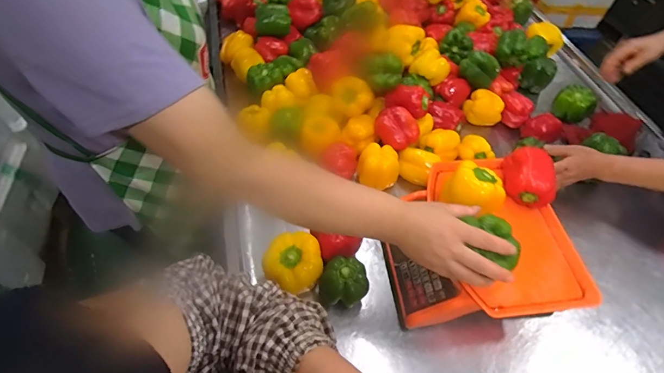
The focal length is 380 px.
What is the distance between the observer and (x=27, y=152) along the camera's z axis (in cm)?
148.2

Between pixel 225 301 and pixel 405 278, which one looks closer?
pixel 225 301

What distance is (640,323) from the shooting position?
0.68 metres

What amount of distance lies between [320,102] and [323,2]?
33.3 cm

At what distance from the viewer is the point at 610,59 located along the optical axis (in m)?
0.97

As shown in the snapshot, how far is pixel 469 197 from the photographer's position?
57.3 cm

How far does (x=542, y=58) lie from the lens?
1.04 meters

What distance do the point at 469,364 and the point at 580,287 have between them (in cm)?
20.9

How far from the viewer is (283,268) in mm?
612

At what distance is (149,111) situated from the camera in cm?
40.5

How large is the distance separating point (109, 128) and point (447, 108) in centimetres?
71.9

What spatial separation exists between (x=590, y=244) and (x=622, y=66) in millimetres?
507

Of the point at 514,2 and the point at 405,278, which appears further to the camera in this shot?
the point at 514,2

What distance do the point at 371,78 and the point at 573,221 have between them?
0.53 m

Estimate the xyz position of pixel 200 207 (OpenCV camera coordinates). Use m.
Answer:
(-0.276, 0.044, 0.784)

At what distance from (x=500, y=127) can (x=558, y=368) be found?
0.59 m

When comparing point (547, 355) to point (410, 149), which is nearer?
point (547, 355)

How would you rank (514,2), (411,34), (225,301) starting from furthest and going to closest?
(514,2), (411,34), (225,301)

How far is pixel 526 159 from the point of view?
25.29 inches

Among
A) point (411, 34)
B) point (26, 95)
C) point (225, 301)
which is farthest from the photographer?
point (411, 34)

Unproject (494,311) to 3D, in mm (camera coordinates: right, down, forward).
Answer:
(237, 182, 550)

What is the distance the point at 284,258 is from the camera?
24.34 inches

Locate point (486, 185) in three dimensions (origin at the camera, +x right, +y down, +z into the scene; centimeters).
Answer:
(23.2, -0.1, 56.6)
